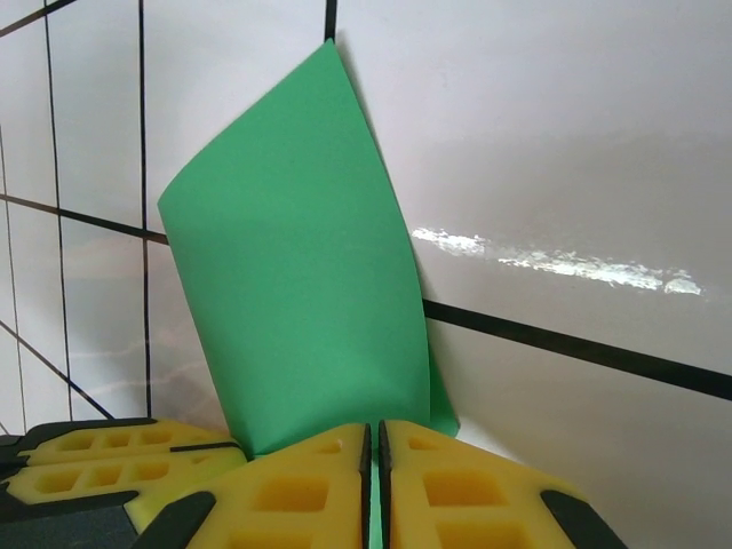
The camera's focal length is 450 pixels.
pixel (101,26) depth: 19.0 cm.
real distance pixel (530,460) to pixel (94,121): 22.3 cm.
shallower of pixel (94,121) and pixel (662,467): Pixel (662,467).
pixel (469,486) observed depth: 7.1 cm.
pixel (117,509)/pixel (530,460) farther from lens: Pixel (117,509).
